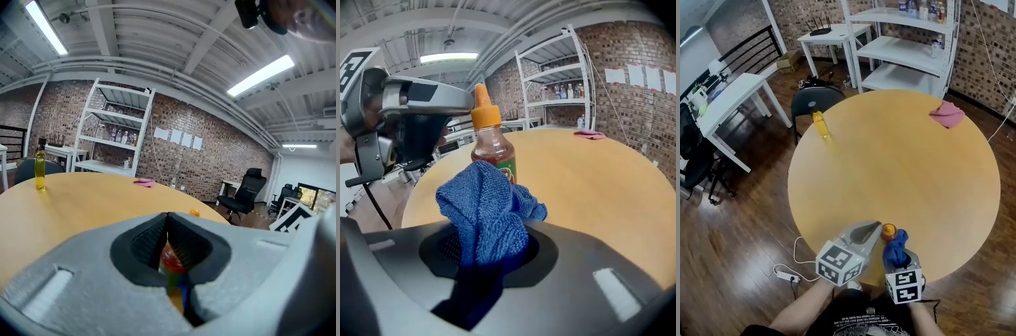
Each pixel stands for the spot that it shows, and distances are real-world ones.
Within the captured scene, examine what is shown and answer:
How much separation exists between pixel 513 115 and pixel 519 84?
0.849 metres

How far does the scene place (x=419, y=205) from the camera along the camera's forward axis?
174 mm

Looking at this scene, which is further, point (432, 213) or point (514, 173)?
point (432, 213)

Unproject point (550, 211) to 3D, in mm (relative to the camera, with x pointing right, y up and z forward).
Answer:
(72, -72, 154)

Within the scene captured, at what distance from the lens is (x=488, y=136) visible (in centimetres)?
9.9

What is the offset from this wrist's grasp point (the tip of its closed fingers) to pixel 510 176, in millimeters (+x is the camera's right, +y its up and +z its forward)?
(27, 42, 12)

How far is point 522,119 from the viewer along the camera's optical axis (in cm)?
218.0

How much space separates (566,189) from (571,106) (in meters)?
2.018

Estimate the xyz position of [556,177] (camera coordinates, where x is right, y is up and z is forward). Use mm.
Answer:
(117, -24, 230)

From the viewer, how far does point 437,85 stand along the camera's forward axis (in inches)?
2.48

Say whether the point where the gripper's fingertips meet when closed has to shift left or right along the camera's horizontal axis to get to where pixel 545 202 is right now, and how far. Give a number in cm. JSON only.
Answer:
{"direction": "right", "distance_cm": 9.2}

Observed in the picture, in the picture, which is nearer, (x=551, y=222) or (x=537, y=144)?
(x=551, y=222)

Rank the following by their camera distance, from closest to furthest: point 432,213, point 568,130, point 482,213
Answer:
point 482,213 < point 432,213 < point 568,130

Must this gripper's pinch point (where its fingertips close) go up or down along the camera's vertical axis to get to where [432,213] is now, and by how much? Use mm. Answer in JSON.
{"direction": "down", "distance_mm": 43}

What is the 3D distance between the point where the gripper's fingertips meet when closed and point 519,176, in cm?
16.1

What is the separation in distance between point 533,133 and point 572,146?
0.335 meters

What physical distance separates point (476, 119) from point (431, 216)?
0.652ft

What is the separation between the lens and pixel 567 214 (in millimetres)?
145

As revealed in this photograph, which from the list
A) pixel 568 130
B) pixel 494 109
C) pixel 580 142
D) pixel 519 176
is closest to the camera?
pixel 494 109

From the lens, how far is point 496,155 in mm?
100

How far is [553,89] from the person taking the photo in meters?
1.582

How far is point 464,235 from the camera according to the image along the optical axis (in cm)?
6.3

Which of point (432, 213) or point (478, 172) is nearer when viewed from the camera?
point (478, 172)

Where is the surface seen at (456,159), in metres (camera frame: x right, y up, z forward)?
(-0.237, 0.038, 0.416)

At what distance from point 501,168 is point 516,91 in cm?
292.0

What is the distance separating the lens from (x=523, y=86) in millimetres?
1364

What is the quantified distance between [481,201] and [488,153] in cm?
5.1
